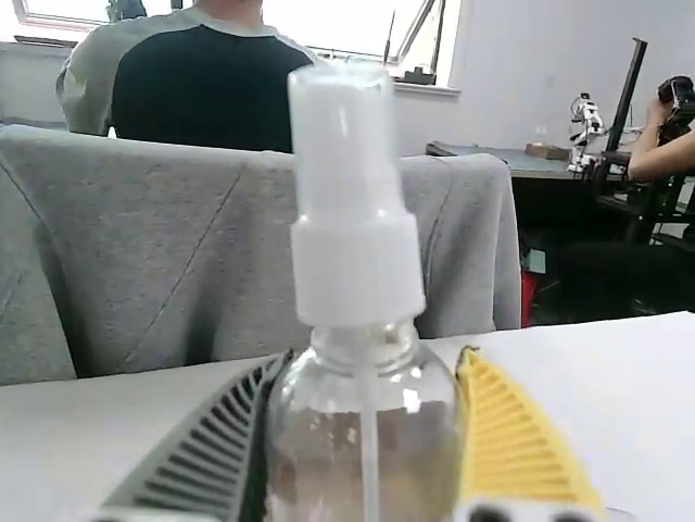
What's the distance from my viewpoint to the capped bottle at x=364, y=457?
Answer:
about 0.095 m
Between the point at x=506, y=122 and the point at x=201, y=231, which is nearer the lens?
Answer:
the point at x=201, y=231
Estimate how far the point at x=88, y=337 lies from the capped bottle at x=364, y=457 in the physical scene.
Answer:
about 0.435 m
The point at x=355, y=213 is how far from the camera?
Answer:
about 0.092 m
